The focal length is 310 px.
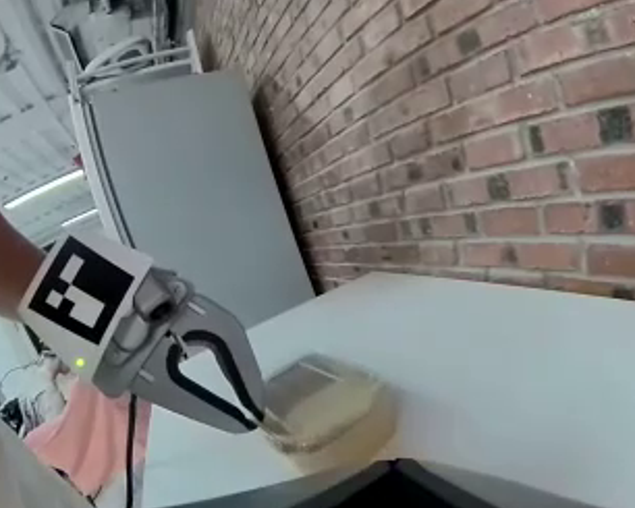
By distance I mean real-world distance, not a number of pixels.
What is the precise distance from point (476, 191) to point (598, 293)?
25.9 cm

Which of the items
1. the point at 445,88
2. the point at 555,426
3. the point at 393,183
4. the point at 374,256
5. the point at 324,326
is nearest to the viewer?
the point at 555,426

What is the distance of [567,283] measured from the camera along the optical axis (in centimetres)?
37.1

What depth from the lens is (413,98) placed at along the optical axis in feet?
1.794

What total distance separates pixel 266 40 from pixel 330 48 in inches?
15.81

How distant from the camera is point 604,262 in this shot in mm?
312

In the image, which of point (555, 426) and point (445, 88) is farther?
point (445, 88)

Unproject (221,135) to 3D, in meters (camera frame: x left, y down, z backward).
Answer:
(0.321, -0.385, -1.047)

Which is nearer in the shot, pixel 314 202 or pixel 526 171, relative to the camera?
pixel 526 171

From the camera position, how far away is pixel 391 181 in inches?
26.92

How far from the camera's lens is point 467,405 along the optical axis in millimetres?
246

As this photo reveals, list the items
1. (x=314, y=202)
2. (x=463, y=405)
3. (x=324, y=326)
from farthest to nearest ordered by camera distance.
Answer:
(x=314, y=202)
(x=324, y=326)
(x=463, y=405)

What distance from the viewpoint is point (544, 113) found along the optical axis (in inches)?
13.43

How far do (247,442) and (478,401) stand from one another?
0.846ft

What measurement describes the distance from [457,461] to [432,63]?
578 millimetres

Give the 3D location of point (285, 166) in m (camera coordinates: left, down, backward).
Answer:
(0.121, -0.315, -1.174)

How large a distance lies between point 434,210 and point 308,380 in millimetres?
414

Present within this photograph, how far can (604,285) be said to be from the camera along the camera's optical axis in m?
0.316

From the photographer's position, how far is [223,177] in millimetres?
1046

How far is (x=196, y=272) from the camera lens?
3.265ft

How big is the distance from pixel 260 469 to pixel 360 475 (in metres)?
0.243

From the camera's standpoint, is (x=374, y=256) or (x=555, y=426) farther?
(x=374, y=256)

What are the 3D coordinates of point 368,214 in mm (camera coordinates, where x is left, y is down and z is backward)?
(-127, -103, -804)
